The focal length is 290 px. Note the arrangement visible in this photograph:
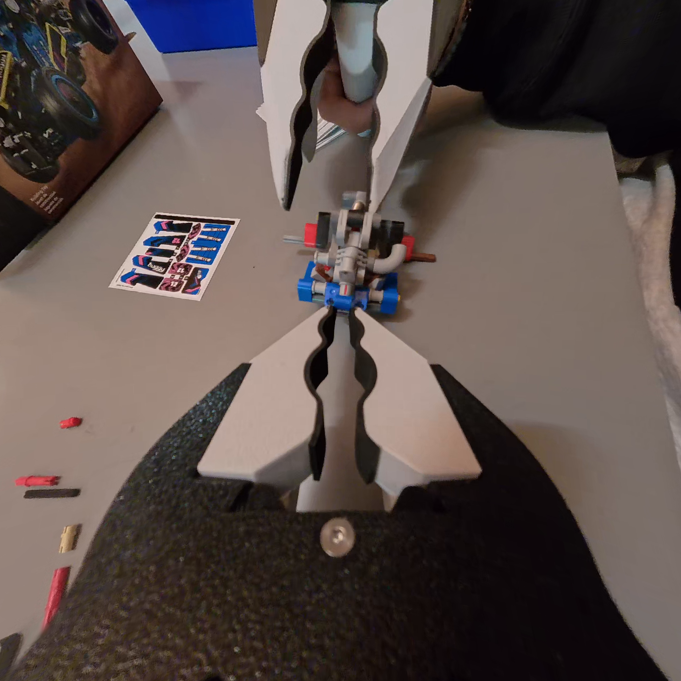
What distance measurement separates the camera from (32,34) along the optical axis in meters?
0.223

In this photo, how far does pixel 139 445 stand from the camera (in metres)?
0.169

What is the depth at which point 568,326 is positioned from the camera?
0.527 feet

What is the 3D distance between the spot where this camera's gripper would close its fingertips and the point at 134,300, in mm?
168

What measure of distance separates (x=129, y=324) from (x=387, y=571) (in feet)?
0.765

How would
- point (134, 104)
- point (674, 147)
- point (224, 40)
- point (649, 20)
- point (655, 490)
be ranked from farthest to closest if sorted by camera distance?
point (224, 40) → point (134, 104) → point (674, 147) → point (649, 20) → point (655, 490)

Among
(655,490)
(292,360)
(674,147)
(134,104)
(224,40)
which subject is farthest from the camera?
(224,40)

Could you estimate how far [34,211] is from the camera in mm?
252

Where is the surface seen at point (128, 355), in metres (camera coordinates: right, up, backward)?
(-0.145, -0.010, -0.196)

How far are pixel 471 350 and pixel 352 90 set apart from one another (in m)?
0.180

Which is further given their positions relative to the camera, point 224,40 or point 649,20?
point 224,40

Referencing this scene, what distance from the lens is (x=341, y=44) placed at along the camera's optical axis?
0.162 meters

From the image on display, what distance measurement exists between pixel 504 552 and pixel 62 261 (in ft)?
1.142

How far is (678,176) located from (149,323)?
0.428 m

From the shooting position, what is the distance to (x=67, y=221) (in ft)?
0.877

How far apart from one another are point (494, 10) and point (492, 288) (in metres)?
0.180

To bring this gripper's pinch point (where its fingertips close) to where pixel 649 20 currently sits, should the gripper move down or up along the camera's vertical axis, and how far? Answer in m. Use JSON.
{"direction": "up", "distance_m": 0.178}

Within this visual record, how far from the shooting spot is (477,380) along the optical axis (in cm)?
15.6

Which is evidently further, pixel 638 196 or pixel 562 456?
pixel 638 196

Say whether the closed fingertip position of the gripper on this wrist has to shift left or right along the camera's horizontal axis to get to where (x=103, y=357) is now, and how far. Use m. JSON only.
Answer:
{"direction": "left", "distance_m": 0.165}

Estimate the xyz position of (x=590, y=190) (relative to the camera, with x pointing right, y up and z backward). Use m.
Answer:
(0.171, 0.102, -0.195)

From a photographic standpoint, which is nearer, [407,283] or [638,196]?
[407,283]

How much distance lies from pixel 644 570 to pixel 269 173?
1.097 ft

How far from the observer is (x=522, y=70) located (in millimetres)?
199

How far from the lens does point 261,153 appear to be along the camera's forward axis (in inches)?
10.52

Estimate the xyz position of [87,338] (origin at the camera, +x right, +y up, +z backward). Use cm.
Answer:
(-18.4, 0.1, -20.8)

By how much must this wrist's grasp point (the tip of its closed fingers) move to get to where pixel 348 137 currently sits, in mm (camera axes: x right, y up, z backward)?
(7, 169, -105)
